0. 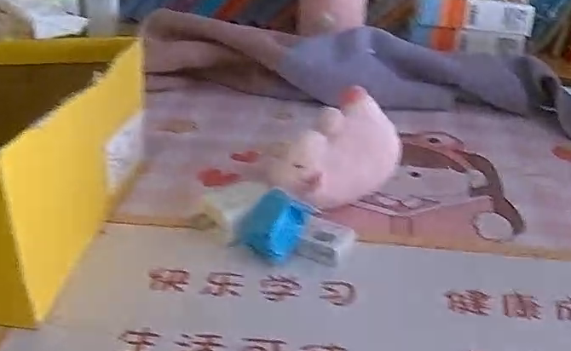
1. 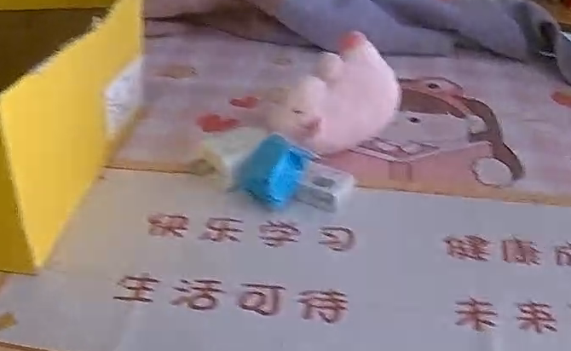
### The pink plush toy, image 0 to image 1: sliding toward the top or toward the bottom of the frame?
toward the top

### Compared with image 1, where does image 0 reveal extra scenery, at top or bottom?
top

